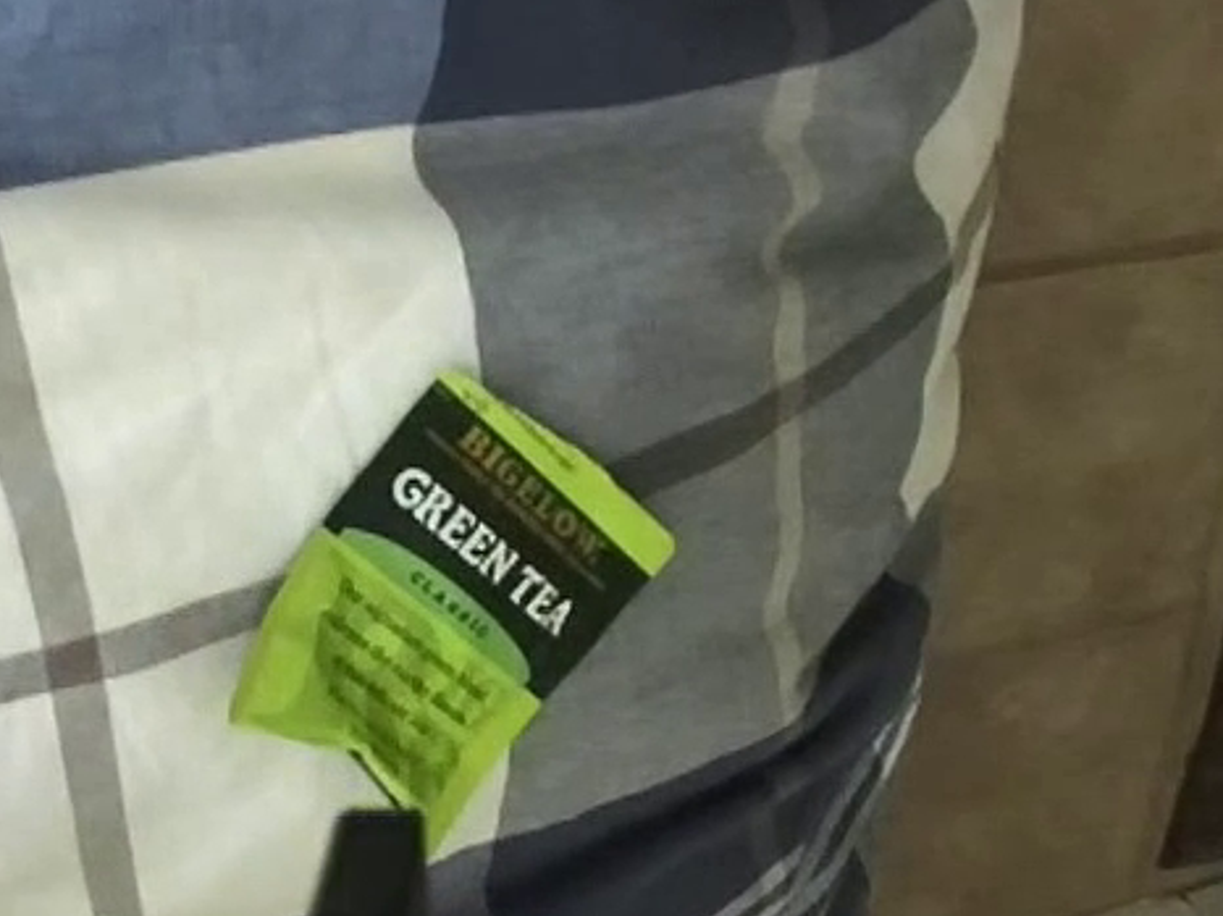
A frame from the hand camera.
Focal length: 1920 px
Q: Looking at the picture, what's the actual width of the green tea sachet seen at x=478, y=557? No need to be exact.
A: 3 inches
